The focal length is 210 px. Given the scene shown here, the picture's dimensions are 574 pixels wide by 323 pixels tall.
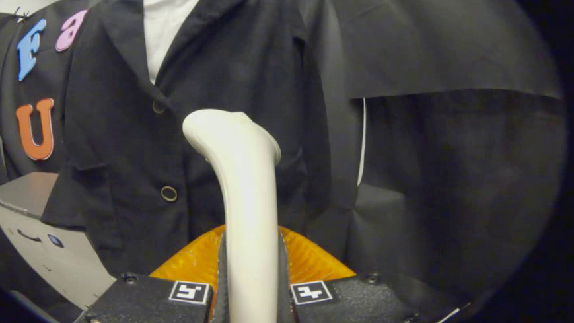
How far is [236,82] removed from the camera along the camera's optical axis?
0.247 m

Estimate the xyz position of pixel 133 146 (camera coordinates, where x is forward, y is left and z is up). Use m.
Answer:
(0.209, 0.186, 0.016)

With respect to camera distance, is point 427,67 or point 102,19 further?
point 427,67

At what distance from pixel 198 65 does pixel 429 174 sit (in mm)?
683

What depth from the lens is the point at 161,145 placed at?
220mm

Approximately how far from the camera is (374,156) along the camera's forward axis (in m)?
0.794

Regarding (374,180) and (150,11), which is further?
(374,180)

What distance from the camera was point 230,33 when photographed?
0.233 metres

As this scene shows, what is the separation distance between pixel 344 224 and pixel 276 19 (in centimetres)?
91.9

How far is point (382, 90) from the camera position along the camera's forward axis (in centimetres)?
57.9

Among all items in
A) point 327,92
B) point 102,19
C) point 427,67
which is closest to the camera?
point 102,19

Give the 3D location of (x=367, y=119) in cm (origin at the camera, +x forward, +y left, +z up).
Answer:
(79.6, -32.8, 18.4)

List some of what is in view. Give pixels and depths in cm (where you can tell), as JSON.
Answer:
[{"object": "grey cabinet", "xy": [45, 231]}, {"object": "white shirt", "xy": [165, 27], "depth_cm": 20.7}, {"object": "dark jacket", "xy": [166, 144], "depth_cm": 22.2}, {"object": "cream garment steamer", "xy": [243, 218], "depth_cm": 11.7}]

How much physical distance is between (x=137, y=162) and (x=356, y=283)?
258 mm

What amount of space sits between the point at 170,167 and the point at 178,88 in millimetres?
112

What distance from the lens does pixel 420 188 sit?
60.1cm

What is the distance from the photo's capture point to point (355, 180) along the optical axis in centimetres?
87.7

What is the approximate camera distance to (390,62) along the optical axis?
1.700 feet
